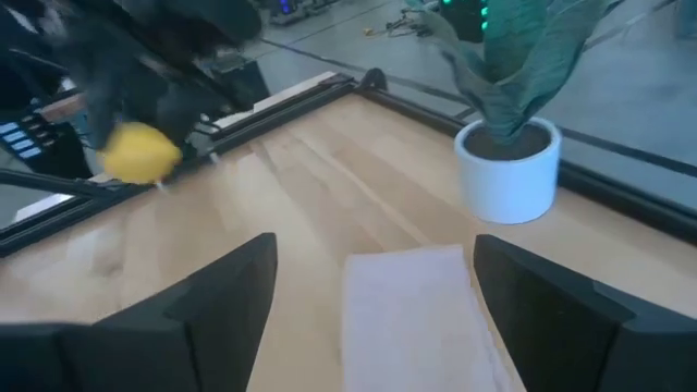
How far away from the fingertips is the white pot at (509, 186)? Roughly is fine.
about 26 centimeters
What forward distance along the tool axis separates the fingertips from the small yellow fruit? Roughly is fine.
about 15 centimeters
What's the move from fingertips to the green plant, per gripper axis? Roughly is fine.
11 centimeters right; 4 centimeters up; 18 centimeters forward
How far is the small yellow fruit displaced sideways from the gripper fingers? Roughly is fine.
16 centimeters left
